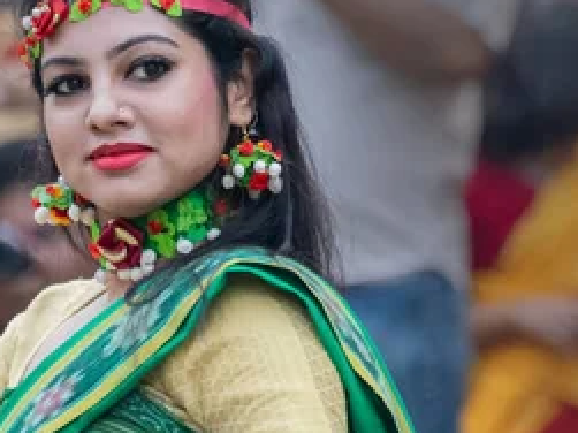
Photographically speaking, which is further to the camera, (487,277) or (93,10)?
(487,277)

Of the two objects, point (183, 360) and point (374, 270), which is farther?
point (374, 270)

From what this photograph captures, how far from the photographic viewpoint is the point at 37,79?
23.7ft

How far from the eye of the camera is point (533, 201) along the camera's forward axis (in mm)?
14210

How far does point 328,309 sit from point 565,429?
7247 millimetres

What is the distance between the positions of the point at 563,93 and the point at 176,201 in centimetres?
731

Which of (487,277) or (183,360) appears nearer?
(183,360)

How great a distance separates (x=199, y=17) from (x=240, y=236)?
10.9 inches

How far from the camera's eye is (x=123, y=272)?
694cm

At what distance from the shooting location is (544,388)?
45.6ft

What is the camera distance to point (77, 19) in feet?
22.7

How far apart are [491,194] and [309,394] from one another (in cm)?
789

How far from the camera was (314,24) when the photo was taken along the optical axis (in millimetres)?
12386

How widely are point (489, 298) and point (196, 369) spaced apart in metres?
7.61

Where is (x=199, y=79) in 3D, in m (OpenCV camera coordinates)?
(-0.11, -0.17, 6.89)

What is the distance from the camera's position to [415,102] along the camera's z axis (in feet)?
40.7

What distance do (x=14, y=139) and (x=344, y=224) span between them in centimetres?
205

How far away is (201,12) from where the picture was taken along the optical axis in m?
6.96

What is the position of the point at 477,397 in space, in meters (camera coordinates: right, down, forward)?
(0.47, 0.45, 14.04)

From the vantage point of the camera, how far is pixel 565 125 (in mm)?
14214

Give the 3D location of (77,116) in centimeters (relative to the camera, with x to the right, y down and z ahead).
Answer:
(-25, -12, 685)
